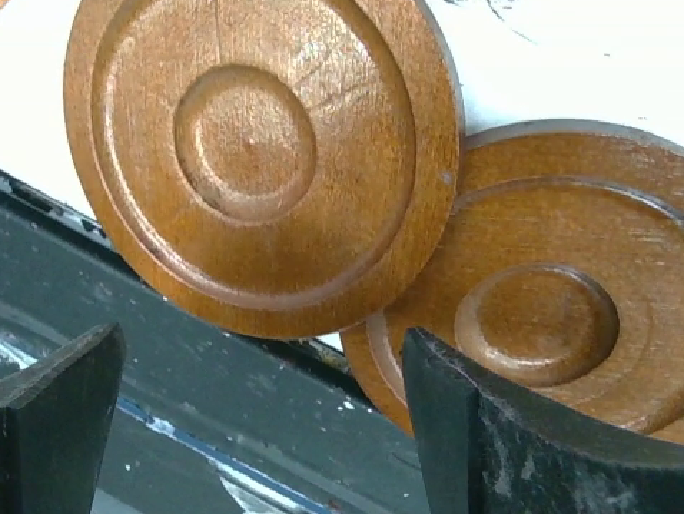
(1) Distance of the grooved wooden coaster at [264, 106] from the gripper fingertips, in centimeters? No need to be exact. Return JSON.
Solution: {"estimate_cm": 6}
